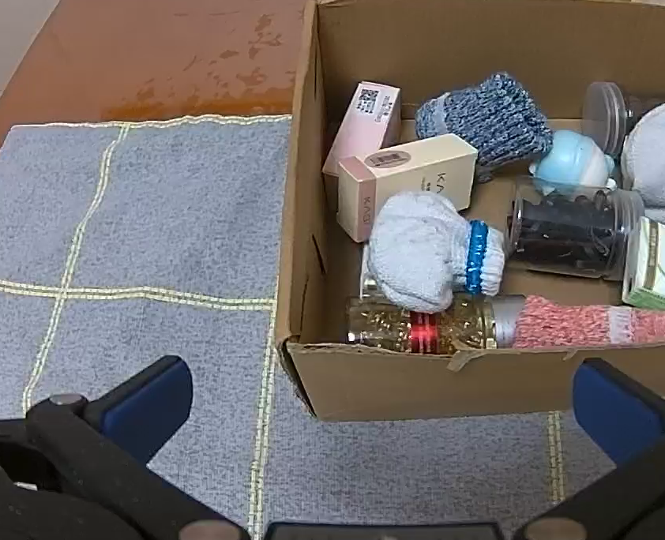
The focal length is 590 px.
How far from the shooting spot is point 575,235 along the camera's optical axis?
301mm

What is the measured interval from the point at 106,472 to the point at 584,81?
381mm

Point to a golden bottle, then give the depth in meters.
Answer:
(437,328), 0.276 meters

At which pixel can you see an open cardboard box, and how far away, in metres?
(531,374), 0.225 metres

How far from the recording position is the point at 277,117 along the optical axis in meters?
0.417

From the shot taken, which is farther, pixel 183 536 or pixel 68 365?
pixel 68 365

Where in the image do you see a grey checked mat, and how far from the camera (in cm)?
(113, 245), 37.2 cm

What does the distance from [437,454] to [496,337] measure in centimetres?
6.9

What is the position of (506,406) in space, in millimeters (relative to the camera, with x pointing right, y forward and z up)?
(85, 278, -69)

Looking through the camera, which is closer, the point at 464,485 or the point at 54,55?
the point at 464,485

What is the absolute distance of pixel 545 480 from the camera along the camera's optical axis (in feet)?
0.908

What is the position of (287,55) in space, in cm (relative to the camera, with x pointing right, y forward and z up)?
(-3.9, 46.1, 17.5)

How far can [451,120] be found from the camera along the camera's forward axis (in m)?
0.337

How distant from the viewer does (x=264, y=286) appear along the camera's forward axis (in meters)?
0.348

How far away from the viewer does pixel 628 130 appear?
33.1 cm

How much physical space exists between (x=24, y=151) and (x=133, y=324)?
0.671 feet

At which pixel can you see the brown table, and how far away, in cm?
[152,23], 50.7 cm

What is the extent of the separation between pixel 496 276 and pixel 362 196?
8.3 cm

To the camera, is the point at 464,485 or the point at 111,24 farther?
the point at 111,24

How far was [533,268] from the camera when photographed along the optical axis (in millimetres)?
330

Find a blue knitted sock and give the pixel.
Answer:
(484,122)

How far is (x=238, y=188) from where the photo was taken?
38.5 centimetres
